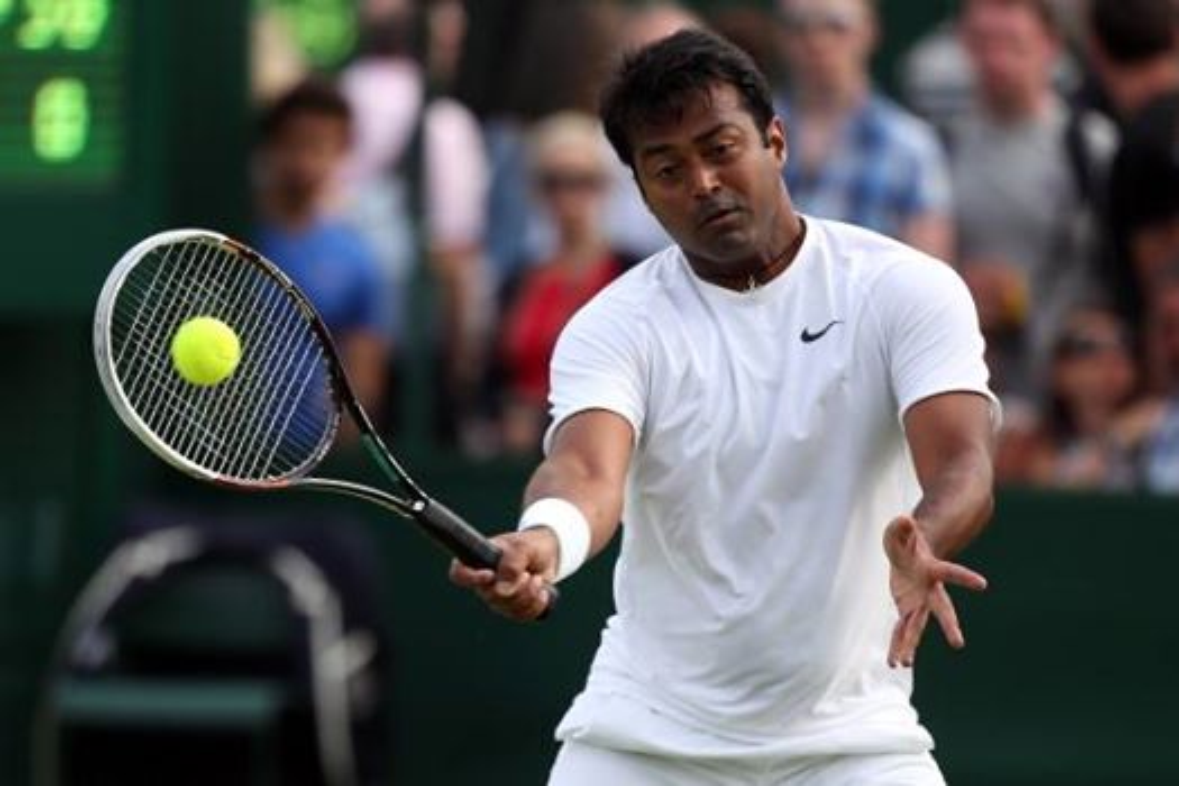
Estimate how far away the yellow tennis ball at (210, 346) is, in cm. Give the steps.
Edge pixels: (170, 351), (242, 351)
Real size: about 12.4 cm
Size in pixels = 242 - 170 = 72 px
Focal length: about 6160 px
Depth = focal length * real size / size in pixels = 6160 * 12.4 / 72 = 1060.9 cm
